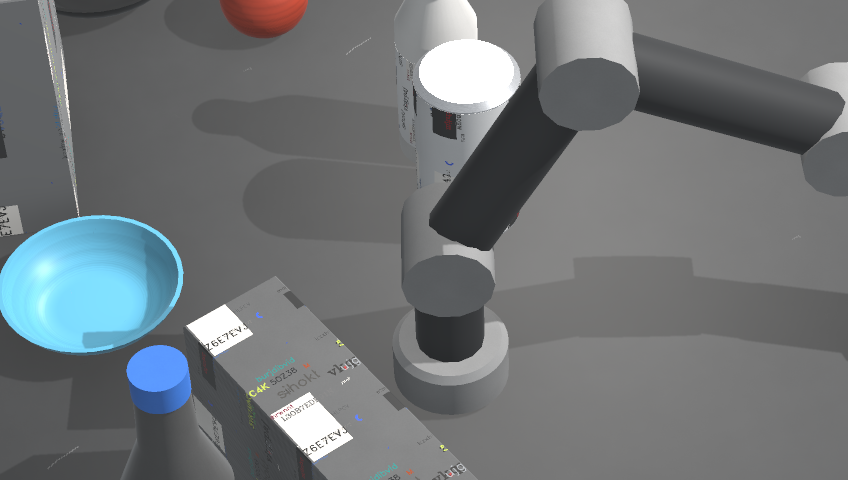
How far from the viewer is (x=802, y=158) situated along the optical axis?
1407mm

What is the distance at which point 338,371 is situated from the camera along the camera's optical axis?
4.310 ft

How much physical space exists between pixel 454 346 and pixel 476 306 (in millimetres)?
47

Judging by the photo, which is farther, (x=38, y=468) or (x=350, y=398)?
(x=38, y=468)

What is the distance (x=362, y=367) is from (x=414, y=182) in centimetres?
31.9

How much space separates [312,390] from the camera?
1.30 metres

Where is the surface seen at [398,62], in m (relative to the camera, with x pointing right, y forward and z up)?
(-0.016, 1.575, 0.113)

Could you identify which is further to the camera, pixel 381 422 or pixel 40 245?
pixel 40 245

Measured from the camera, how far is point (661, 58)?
1319 millimetres

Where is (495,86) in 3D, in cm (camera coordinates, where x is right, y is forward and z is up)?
(4.3, 149.7, 9.3)

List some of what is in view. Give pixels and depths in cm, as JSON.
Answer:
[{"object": "bowl", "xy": [90, 284], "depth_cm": 155.5}]

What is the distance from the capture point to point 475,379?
1456 mm

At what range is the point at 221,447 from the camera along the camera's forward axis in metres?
1.38

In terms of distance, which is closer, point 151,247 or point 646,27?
point 151,247

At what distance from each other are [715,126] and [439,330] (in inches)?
8.18

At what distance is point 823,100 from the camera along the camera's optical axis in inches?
54.78

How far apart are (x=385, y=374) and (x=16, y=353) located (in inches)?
9.02

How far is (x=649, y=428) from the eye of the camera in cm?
146.7
